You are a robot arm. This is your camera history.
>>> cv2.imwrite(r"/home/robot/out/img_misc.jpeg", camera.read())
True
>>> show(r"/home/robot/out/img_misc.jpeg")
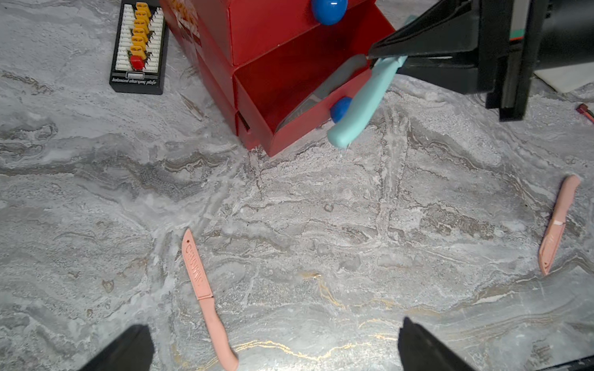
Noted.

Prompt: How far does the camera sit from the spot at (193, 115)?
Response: 15 in

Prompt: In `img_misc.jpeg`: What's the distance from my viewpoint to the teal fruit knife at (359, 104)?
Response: 8 in

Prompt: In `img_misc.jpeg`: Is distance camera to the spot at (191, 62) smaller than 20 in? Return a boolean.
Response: true

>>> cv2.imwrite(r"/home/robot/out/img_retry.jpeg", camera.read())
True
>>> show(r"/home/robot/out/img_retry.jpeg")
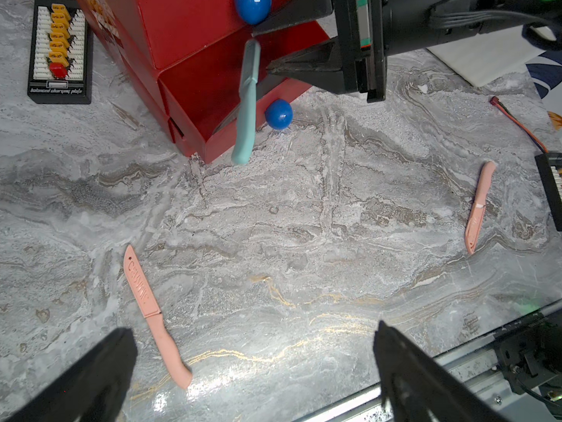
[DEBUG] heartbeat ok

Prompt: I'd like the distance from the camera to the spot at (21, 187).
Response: 11 in

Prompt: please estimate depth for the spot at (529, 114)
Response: 22 in

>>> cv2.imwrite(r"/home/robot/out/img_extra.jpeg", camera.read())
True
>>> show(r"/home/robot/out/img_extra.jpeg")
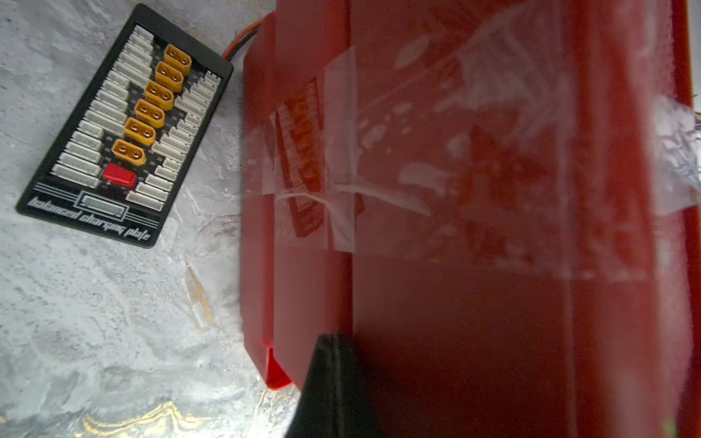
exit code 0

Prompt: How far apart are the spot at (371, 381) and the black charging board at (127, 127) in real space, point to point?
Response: 8 in

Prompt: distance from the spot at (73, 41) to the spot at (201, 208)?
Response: 5 in

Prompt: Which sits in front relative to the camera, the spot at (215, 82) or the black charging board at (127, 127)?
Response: the black charging board at (127, 127)

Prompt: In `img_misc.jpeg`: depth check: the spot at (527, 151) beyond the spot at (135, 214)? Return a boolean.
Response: true

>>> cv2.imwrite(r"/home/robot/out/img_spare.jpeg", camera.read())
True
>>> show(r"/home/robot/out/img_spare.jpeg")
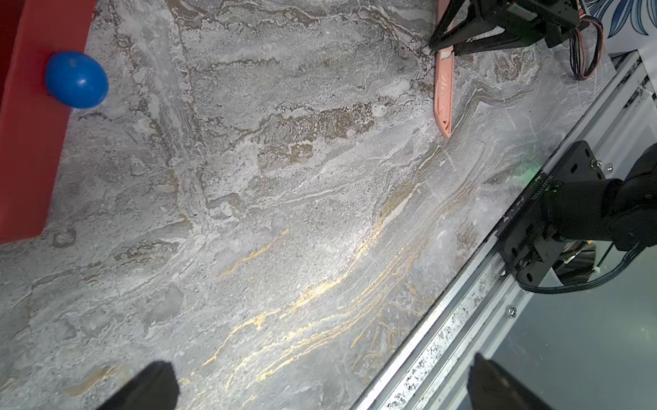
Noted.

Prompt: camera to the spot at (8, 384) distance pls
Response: 8 in

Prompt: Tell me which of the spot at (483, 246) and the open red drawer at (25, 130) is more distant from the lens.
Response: the spot at (483, 246)

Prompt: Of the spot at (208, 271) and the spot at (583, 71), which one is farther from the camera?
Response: the spot at (583, 71)

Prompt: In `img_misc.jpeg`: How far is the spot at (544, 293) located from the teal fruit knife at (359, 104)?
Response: 17 in

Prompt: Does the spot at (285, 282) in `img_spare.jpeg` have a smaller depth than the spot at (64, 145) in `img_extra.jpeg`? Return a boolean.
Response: false

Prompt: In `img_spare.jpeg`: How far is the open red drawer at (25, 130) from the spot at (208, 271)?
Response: 5 in

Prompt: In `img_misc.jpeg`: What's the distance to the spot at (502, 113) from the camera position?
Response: 8 in

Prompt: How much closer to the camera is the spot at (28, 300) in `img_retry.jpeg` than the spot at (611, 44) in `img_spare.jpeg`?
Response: 9 in

